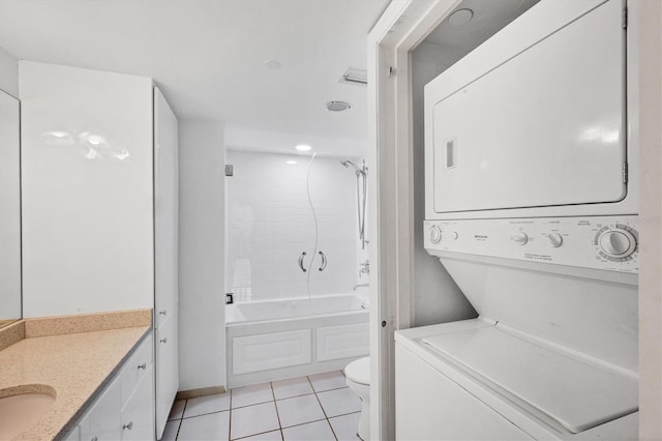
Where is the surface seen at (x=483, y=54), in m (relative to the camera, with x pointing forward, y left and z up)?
(1.03, -0.51, 0.55)

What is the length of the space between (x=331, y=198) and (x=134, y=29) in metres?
3.05

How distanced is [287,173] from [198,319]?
2.13 meters

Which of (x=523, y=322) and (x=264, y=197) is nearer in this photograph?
(x=523, y=322)

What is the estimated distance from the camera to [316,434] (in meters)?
2.16

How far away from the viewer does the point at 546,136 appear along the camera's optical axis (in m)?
0.82

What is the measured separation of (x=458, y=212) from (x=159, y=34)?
5.24ft

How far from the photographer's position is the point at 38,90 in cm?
173

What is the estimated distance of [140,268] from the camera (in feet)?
6.20

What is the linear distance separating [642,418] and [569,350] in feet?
2.73

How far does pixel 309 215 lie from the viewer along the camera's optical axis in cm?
418

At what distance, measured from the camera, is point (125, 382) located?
4.75 feet

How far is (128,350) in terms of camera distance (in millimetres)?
1507

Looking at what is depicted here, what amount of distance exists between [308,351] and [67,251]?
211 cm

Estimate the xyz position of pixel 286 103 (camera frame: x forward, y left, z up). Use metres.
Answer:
(2.30, 0.34, 0.88)

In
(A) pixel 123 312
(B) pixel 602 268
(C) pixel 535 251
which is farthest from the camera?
(A) pixel 123 312

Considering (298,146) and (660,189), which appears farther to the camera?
(298,146)

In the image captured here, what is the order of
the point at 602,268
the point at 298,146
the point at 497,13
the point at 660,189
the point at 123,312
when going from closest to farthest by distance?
the point at 660,189 < the point at 602,268 < the point at 497,13 < the point at 123,312 < the point at 298,146

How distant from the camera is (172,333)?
237 centimetres

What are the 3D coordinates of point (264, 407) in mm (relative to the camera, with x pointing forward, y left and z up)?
(2498, 540, -1512)

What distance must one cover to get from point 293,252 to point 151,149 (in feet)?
7.95

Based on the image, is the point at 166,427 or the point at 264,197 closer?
the point at 166,427

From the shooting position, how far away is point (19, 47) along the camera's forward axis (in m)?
1.58
